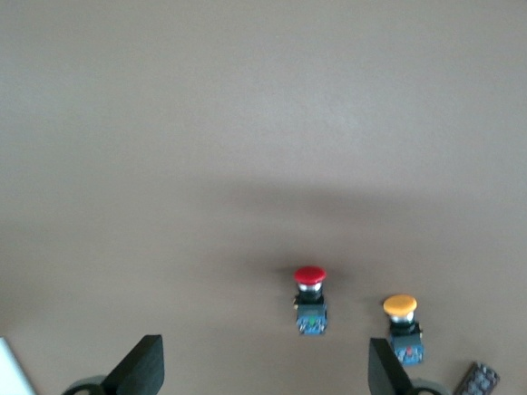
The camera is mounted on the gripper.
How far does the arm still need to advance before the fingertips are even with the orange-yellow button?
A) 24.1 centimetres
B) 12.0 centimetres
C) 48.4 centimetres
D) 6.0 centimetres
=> A
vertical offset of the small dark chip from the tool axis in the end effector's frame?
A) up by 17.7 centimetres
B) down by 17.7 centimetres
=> B
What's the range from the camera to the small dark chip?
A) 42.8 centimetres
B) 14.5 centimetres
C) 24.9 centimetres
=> A
